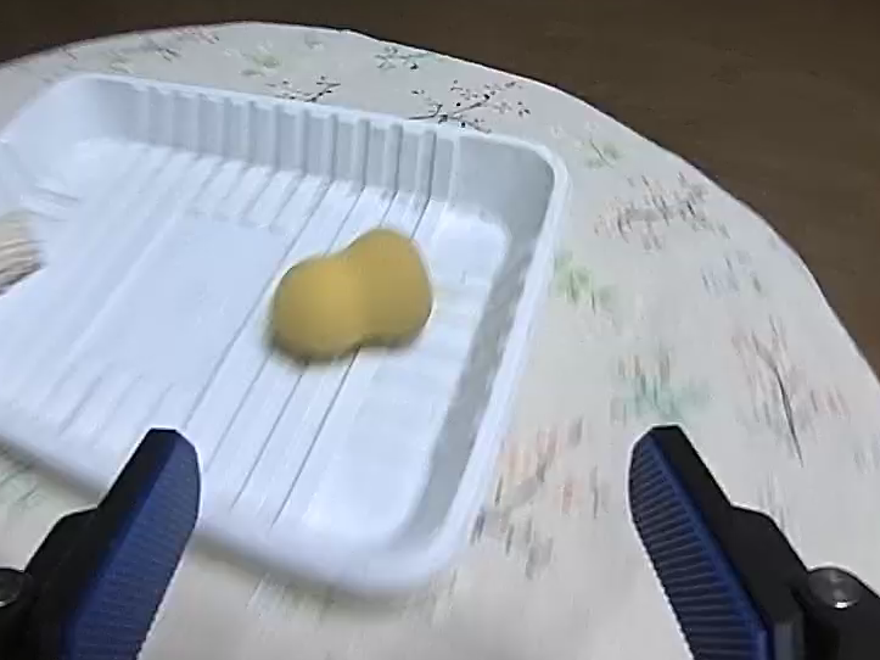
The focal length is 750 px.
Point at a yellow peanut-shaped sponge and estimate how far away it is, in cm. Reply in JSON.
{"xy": [356, 297], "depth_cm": 26.8}
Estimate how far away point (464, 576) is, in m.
0.22
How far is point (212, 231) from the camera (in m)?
0.33
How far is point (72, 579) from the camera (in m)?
0.07
